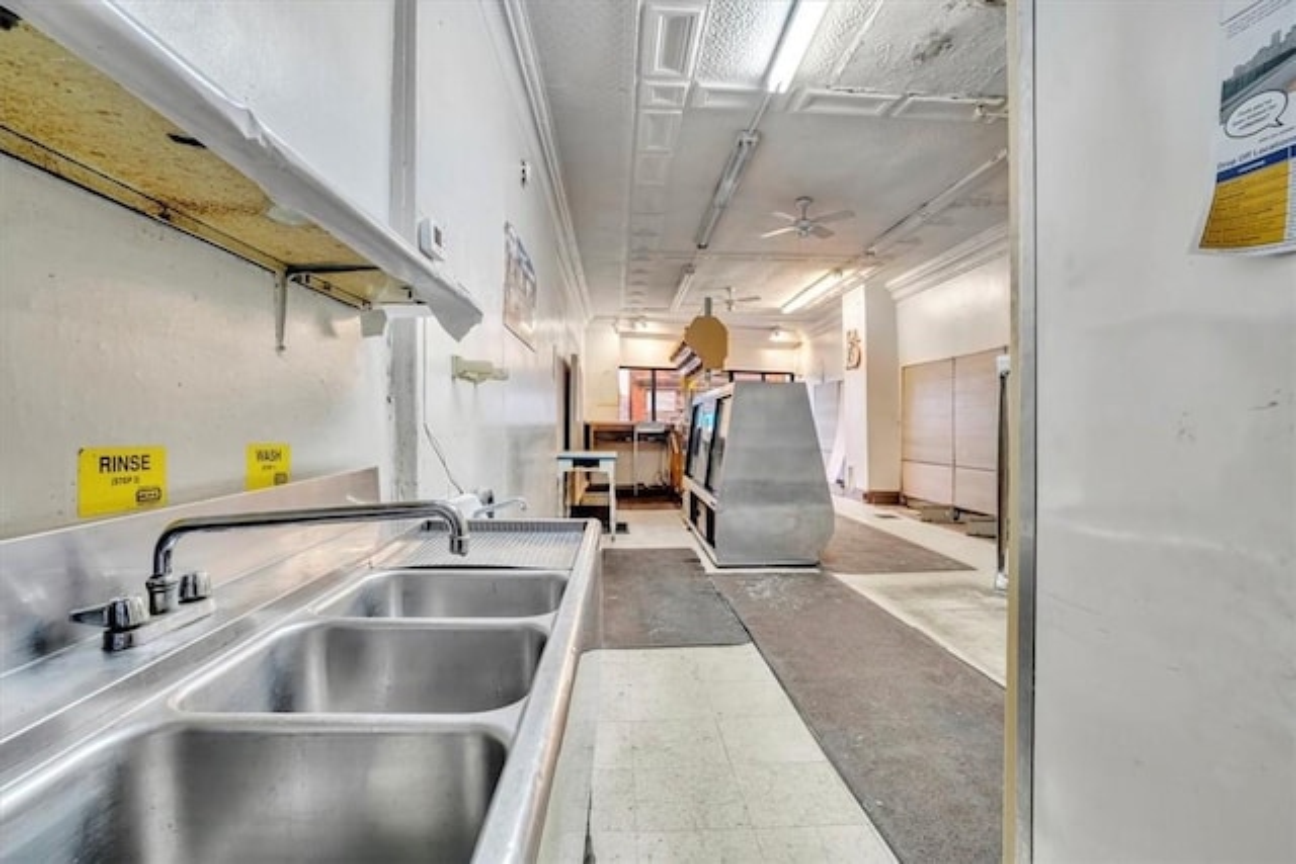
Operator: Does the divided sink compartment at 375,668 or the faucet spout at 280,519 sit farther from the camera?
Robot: The divided sink compartment
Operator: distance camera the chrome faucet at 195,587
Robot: About 605 millimeters
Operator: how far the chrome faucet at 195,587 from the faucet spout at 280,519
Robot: About 117 millimeters
